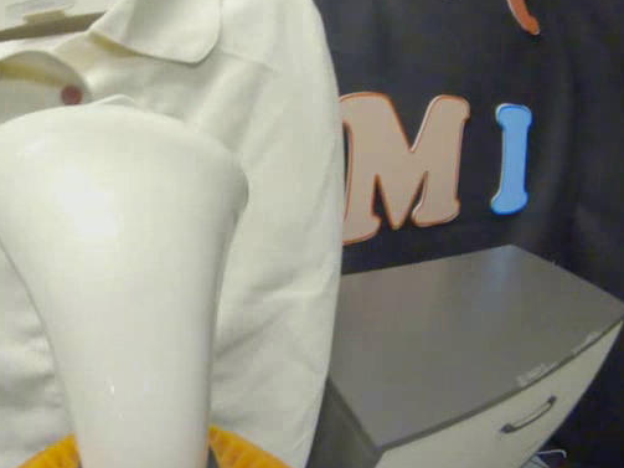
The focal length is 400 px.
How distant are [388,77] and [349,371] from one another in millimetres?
576

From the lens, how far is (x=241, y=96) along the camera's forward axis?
0.240m

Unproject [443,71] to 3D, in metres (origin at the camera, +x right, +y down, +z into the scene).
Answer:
(0.306, -0.367, 0.728)

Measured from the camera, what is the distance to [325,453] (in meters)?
0.345

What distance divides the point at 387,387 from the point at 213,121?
11.58 inches

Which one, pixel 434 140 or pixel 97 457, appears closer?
pixel 97 457

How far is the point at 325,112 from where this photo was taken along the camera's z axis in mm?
274

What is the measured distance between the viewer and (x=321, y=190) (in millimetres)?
280

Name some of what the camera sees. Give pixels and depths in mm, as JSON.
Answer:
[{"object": "grey-topped cabinet", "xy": [468, 354], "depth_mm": 391}]

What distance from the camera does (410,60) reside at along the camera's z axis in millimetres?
692

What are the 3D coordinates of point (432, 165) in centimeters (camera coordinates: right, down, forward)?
(25.3, -15.2, 77.3)

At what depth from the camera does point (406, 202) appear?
77.5 centimetres

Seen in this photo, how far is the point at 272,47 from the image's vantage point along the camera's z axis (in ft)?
0.816

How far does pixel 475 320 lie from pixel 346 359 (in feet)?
0.624

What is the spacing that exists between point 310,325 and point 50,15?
1.008 feet

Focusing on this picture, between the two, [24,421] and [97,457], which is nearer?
[97,457]

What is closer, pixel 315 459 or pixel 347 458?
pixel 347 458

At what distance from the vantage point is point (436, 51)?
0.711 metres
